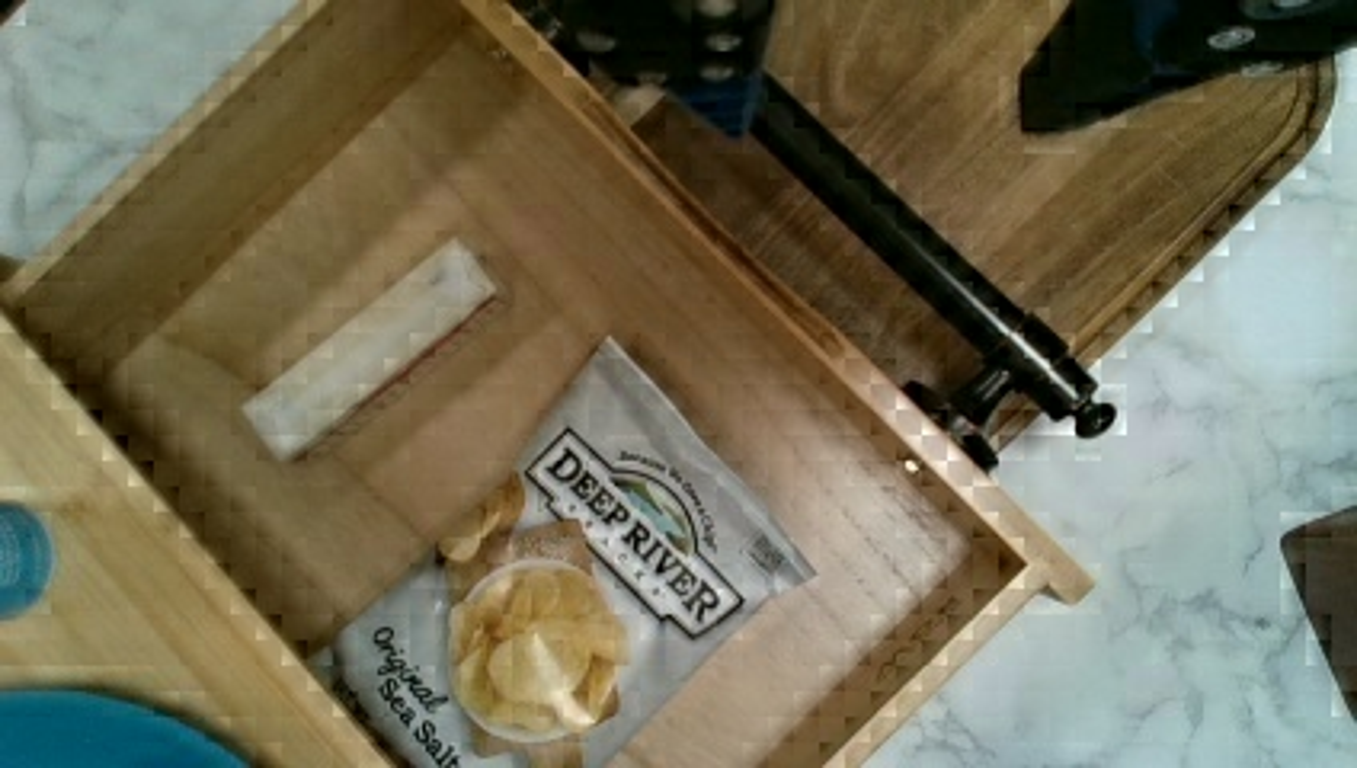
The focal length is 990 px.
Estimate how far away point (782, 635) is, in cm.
43.1
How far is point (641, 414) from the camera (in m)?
0.422
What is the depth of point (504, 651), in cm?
39.2
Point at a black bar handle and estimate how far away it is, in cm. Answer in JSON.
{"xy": [913, 254], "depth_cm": 37.8}
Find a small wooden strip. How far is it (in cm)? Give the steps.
Position in the image: (369, 344)
Edges: (262, 436), (478, 265)
Span in pixels = sqrt((478 - 262)^2 + (436 - 265)^2) = 275 px
Real span ≈ 11.5 cm
Depth = focal length * real span / span in pixels = 990 * 11.5 / 275 = 41.4 cm
